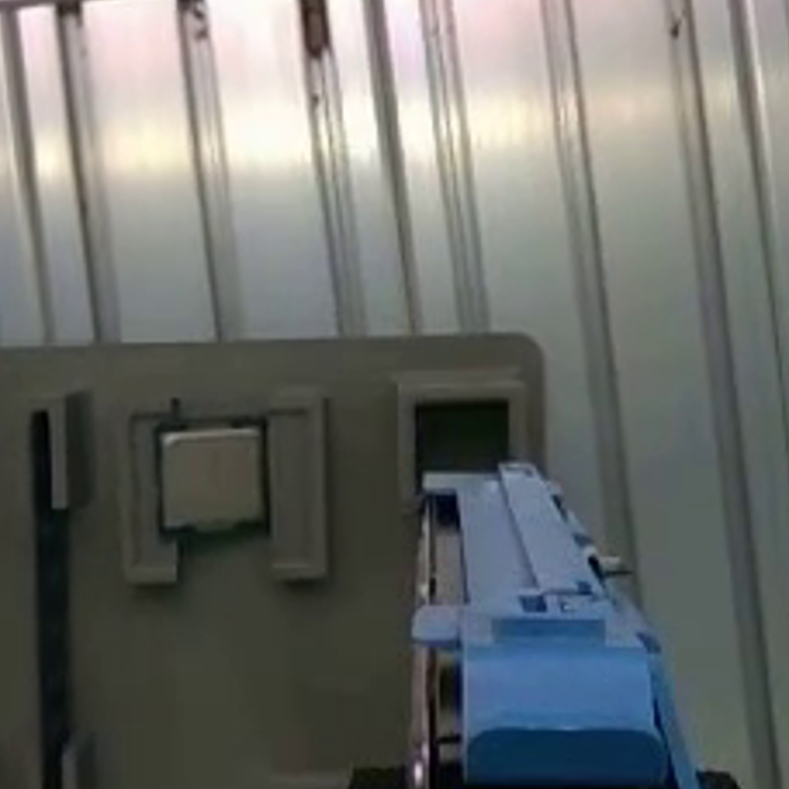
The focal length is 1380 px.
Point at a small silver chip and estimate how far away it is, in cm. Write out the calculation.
Location: (209, 472)
Edges: (210, 426), (214, 530)
Size in the image = √((214 - 210)² + (530 - 426)²) = 104 px
Actual size ≈ 3.3 cm
Distance from the camera = focal length · actual size / size in the image = 1380 · 3.3 / 104 = 43.8 cm
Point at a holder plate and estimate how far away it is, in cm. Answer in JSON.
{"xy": [209, 631], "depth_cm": 44.4}
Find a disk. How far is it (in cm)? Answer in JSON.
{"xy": [545, 735], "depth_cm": 12.0}
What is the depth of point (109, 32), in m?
0.45
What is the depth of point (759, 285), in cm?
45.8
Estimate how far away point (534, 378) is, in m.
0.45
